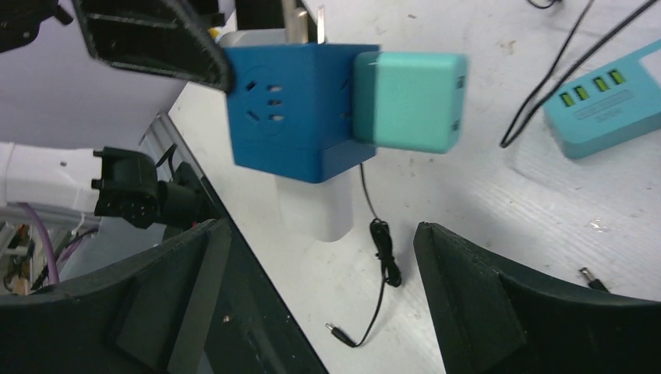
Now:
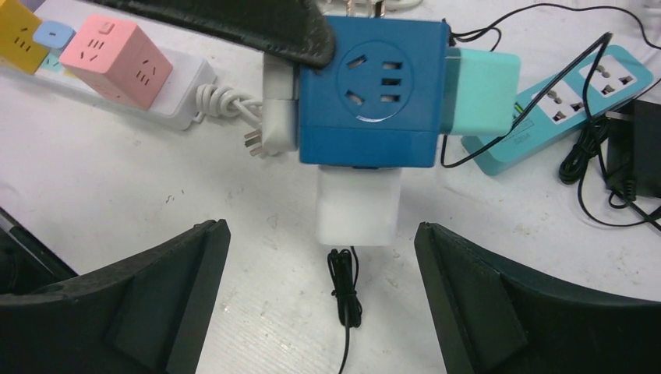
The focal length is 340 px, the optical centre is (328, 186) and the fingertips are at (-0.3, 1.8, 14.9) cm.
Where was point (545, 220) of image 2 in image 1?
[636, 218]
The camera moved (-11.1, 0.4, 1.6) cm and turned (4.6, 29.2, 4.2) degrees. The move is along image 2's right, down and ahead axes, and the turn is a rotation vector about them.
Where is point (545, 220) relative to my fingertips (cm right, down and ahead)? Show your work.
Match in image 1: (636, 218)
Lens distortion: small
With the camera's turn undone = (636, 218) rotated by (-4.6, -29.2, -4.2) degrees = (409, 223)
Shift in x = 409 − 545 = -136 px
Pixels from centre = 409 − 328 = 81 px
Depth = (focal length × move right − pixels from centre × move ahead) / shift = (340 × (-11.1) − 81 × 1.6) / (-136) = (-3774 − 129.6) / (-136) = -3903.6 / (-136) = 28.7 cm
Right of the camera ≈ 18.6 cm
Down from the camera ≈ 2.9 cm
Offset = (right, down, depth) − fingertips = (18.6, 2.9, 28.7) − (-0.3, 1.8, 14.9) = (18.9, 1.1, 13.8) cm
Between the fingers? no
